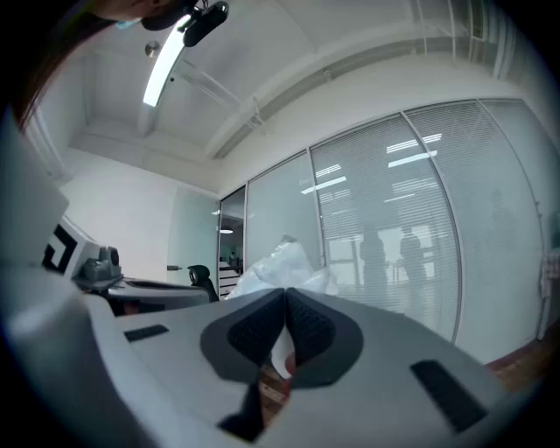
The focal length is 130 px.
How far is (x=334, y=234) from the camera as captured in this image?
1.093 m

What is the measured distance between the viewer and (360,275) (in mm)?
900

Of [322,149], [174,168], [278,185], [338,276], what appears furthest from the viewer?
[174,168]

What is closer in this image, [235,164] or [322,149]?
[322,149]

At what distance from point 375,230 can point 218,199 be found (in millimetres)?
2639

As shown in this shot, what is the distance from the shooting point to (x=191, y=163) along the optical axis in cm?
220.1

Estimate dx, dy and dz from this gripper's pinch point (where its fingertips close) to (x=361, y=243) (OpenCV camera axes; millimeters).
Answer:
(626, 123, 836)

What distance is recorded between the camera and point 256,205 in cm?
177.5

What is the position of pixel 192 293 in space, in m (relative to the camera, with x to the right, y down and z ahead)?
(-0.092, 0.074, 0.109)

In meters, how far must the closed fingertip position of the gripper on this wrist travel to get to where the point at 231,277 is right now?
2.969

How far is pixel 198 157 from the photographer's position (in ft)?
7.691

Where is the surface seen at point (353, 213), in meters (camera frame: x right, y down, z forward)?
(0.585, -0.070, 1.027)

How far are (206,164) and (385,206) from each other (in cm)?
314.6

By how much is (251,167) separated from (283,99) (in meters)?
1.306

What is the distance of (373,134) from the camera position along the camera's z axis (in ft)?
3.245

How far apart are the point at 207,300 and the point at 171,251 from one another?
88.58 inches

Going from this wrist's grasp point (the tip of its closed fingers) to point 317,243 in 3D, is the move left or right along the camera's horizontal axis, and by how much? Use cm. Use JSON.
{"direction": "right", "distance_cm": 31.7}

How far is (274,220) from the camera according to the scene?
1530 mm

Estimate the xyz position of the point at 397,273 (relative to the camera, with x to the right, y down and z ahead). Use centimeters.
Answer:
(82.5, 37.6, 73.5)

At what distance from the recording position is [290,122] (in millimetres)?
1705

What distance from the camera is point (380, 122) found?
0.947 metres

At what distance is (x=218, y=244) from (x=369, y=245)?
94.36 inches

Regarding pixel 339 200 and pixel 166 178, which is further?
pixel 166 178

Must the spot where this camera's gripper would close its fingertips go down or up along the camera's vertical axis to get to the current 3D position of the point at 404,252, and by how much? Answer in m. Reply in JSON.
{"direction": "down", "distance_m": 0.170}

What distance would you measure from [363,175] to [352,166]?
144 mm

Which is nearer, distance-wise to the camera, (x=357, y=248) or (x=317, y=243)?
(x=357, y=248)

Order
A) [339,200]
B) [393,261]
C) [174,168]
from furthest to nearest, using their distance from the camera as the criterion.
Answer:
[174,168] → [339,200] → [393,261]
